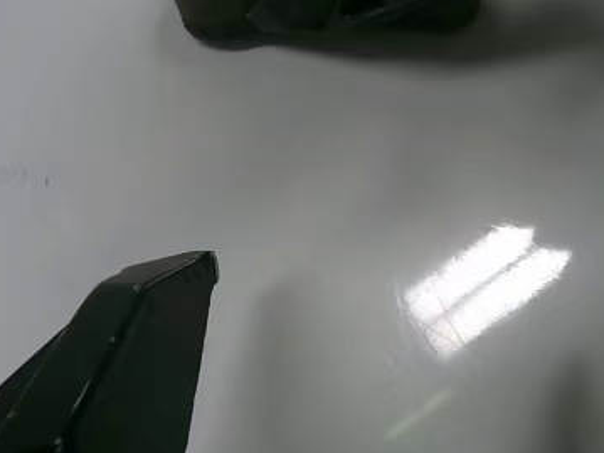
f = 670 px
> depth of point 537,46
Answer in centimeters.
15.2
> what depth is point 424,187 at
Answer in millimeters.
140
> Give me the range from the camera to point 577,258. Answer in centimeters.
12.8
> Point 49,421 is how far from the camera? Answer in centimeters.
6.3
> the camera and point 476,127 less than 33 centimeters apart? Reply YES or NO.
YES
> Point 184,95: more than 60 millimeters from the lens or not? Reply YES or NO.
YES
